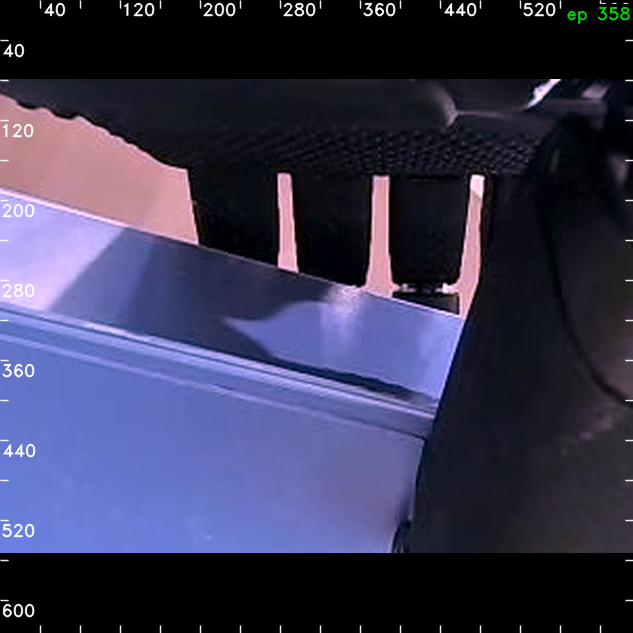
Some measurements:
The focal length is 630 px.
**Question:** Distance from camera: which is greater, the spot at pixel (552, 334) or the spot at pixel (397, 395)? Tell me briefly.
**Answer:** I think the spot at pixel (397, 395).

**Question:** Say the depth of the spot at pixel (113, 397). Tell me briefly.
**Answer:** Somewhere near 0.09 m.

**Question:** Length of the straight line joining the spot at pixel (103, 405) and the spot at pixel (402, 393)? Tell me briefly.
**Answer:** Roughly 0.04 m.

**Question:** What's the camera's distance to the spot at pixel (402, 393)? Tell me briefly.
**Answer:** 0.10 m, roughly.

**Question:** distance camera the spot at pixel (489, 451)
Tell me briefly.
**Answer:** Roughly 0.07 m from the viewpoint.

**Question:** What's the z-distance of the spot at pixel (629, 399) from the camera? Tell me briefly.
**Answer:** Roughly 0.06 m.

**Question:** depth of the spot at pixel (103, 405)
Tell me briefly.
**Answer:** 0.10 m from the camera.

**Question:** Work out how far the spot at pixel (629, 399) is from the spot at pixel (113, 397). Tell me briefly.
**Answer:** Close to 0.07 m.

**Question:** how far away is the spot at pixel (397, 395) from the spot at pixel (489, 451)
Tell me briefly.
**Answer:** It's about 0.03 m.

